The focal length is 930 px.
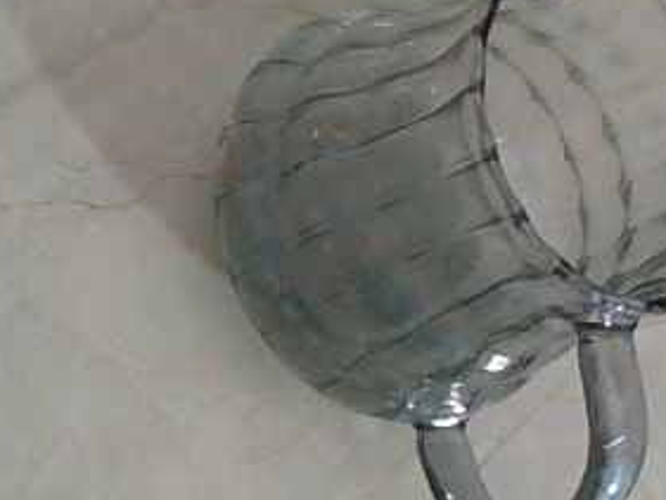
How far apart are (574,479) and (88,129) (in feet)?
0.56

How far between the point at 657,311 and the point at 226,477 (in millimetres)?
109

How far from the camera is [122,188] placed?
227 mm

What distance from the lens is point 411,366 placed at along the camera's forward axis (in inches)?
8.19

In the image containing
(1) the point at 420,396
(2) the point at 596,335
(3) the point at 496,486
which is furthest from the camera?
(3) the point at 496,486

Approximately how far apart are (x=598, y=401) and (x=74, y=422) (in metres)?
0.11

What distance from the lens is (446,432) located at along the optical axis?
0.23 meters

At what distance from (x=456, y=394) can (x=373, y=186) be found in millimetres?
56

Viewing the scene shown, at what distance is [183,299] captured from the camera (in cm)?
22.9

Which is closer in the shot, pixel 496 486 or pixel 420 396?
pixel 420 396

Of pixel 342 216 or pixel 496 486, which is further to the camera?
pixel 496 486

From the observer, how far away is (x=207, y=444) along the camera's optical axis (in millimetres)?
225

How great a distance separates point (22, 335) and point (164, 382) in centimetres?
3.4

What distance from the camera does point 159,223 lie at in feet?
0.75

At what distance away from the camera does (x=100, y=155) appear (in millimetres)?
226

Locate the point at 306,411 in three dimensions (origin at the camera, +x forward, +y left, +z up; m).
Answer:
(0.239, 0.006, -0.040)

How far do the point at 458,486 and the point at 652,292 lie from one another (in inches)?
2.74

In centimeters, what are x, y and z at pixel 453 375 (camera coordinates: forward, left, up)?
(20.9, -2.7, -2.8)

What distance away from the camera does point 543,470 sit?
0.887ft

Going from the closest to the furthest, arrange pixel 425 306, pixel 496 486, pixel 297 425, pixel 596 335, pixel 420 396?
pixel 596 335
pixel 425 306
pixel 420 396
pixel 297 425
pixel 496 486

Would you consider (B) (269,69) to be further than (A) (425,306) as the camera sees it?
Yes

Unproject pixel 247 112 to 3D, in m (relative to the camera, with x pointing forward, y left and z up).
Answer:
(0.221, 0.020, 0.032)

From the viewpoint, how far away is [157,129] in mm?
234
